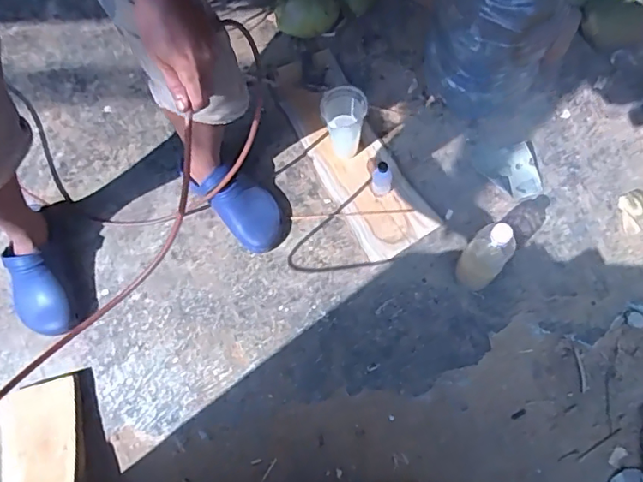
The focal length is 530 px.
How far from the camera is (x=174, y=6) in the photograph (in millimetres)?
590

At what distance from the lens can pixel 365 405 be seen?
41.74 inches

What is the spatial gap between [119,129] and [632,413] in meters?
1.237

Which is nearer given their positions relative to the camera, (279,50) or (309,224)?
(309,224)

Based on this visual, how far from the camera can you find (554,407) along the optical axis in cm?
102.4

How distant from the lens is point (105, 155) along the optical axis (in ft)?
3.892

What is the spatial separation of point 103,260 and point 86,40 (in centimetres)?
54.7

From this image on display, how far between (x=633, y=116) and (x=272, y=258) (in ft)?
2.944

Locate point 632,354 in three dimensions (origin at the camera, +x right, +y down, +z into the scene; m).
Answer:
(0.639, 0.233, 1.030)

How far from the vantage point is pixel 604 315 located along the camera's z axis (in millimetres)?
1036

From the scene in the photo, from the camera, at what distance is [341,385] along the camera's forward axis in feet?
3.407

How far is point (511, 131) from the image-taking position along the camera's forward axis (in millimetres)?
1147

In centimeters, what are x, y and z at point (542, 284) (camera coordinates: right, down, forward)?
(45.6, 9.0, 104.8)

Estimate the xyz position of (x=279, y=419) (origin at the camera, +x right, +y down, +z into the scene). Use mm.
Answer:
(-81, 359, 1062)

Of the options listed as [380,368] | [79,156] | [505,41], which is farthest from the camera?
[79,156]

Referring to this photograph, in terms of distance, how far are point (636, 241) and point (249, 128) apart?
82.7 cm

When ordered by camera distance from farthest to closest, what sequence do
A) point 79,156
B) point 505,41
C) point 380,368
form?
point 79,156 → point 380,368 → point 505,41

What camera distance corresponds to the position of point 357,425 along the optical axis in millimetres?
1058

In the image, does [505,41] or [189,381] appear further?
[189,381]

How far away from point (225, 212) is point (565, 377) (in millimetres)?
766

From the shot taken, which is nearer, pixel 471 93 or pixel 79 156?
pixel 471 93

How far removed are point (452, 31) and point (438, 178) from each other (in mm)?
307

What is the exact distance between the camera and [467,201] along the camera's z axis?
1.116 metres
